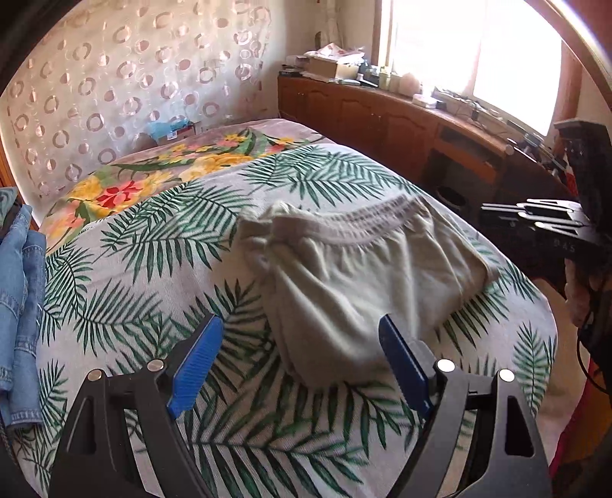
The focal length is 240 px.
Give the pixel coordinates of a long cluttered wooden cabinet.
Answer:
(382,118)

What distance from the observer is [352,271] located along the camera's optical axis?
0.535 ft

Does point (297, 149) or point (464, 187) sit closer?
point (297, 149)

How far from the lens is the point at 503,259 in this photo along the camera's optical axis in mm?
207

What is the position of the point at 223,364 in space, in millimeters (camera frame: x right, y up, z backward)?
(-50, -70, -139)

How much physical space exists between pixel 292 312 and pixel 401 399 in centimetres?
9.3

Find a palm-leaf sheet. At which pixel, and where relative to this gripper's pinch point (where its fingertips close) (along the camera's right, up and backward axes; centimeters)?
(160,245), offset (-14.0, 4.8, -7.8)

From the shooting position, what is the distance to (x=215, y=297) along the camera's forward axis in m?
0.172

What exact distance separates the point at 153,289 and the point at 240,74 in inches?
77.12

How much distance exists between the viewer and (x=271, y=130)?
1.106 meters

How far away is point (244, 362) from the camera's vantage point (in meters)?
0.141

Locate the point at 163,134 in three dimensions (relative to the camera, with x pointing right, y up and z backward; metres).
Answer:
(-0.986, 0.892, -1.326)

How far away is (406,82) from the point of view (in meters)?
1.073

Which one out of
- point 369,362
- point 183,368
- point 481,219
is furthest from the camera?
point 481,219

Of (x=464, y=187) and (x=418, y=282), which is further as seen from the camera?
(x=464, y=187)

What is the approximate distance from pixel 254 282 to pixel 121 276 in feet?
0.450

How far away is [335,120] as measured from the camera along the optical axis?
4.672 ft

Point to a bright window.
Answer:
[477,50]

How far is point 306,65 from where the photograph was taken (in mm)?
1387

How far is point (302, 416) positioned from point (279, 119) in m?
1.474
